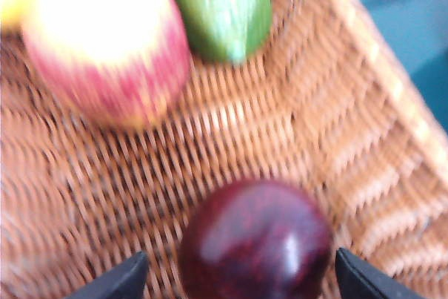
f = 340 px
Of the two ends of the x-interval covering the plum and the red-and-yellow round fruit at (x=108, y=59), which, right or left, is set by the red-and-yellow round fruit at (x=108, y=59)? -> left
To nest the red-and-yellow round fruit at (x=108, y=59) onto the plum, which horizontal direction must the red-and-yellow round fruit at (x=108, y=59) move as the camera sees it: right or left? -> right
